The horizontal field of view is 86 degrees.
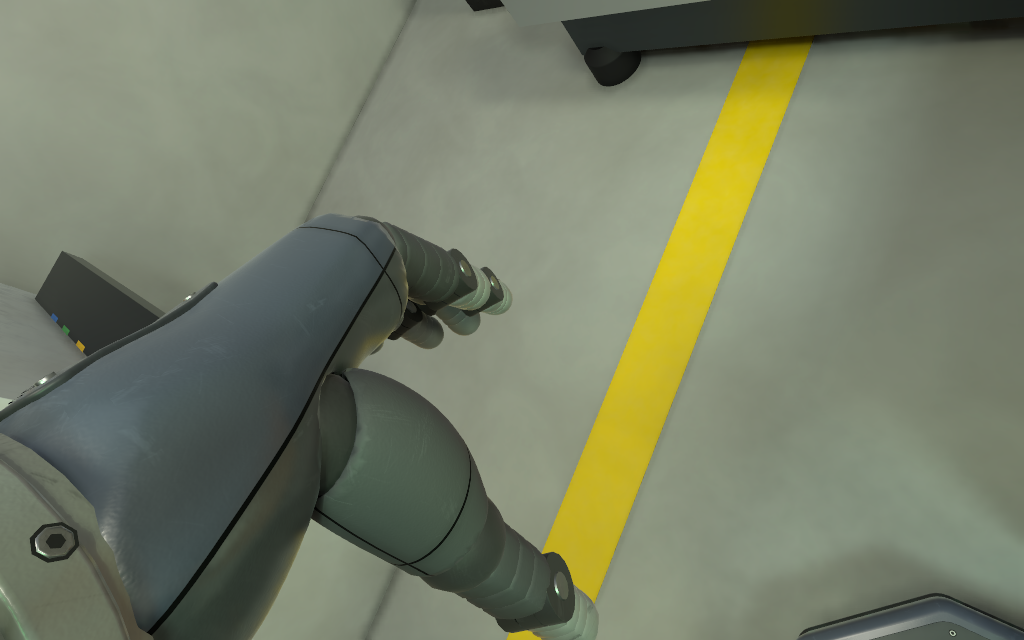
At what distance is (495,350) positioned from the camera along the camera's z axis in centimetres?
166.9

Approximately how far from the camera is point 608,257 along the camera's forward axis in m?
1.56

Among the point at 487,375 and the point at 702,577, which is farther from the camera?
the point at 487,375

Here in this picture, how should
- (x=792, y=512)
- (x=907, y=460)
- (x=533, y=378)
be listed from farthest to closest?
(x=533, y=378) > (x=792, y=512) > (x=907, y=460)

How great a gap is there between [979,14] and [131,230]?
2.58m

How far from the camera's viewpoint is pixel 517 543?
0.13m

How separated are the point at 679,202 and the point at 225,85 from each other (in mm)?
1850

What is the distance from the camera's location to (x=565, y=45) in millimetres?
1992

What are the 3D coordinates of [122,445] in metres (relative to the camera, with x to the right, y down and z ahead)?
(-0.047, 0.015, 0.066)

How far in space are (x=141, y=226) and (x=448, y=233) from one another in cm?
118.9

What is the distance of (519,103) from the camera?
6.626 ft

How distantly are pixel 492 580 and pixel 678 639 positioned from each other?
1.22 metres

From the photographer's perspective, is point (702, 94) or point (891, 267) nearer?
point (891, 267)

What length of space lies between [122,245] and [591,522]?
6.455 ft

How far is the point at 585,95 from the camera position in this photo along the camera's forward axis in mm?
1844

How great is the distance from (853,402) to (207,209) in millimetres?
2329

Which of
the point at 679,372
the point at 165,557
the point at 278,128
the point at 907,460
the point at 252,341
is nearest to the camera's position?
the point at 165,557

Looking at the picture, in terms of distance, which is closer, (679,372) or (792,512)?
(792,512)

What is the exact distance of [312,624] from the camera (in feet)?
4.61

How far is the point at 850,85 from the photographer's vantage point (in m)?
1.35

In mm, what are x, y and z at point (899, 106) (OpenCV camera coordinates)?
(887, -489, 1265)

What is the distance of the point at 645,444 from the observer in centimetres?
130.9

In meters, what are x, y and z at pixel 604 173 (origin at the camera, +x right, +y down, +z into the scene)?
(0.281, -0.445, 1.679)
